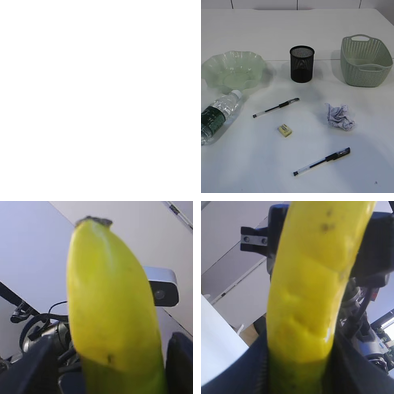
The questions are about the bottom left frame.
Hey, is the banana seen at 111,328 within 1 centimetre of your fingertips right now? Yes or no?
No.
